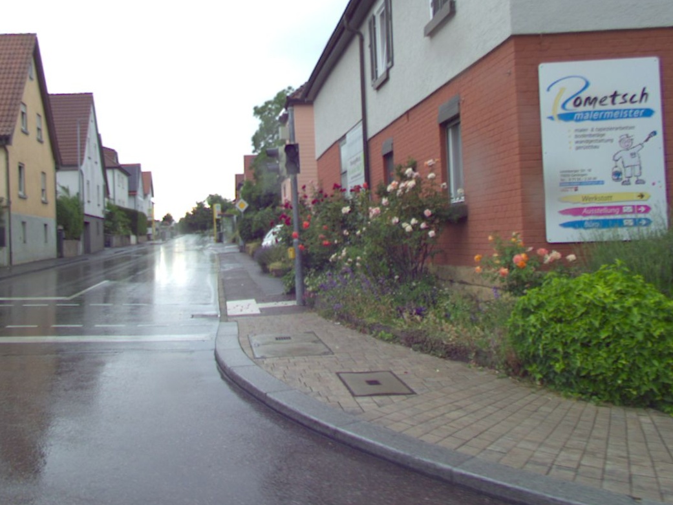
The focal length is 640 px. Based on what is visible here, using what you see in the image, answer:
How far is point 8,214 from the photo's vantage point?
24442 mm

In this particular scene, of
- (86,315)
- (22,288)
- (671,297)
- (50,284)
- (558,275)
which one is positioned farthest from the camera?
(86,315)

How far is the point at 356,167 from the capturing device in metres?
16.3

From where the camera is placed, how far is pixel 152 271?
67.6 meters

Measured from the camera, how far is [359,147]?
52.3ft

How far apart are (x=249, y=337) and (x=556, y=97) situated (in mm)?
31309

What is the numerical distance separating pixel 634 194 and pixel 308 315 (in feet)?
16.6

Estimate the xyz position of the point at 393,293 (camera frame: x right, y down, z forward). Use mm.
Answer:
(854, 605, 10403)

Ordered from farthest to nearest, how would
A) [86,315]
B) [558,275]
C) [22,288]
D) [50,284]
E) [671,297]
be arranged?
1. [86,315]
2. [50,284]
3. [22,288]
4. [558,275]
5. [671,297]

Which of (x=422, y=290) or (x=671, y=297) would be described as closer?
(x=671, y=297)

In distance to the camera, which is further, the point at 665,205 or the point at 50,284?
the point at 50,284

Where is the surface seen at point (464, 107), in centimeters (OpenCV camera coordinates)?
(175, -197, 925)

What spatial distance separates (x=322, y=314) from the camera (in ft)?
35.0

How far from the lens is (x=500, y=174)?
820cm

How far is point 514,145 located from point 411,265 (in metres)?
2.44

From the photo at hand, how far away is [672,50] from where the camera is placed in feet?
25.4

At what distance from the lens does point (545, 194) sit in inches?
303

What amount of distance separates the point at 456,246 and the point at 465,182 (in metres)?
1.02

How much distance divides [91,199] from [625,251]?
3948 centimetres

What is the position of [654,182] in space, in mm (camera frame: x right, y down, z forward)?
(3468, -779, 7742)

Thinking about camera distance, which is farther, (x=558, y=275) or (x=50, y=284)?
(x=50, y=284)

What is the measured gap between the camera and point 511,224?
8017mm

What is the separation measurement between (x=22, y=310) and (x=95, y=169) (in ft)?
61.3
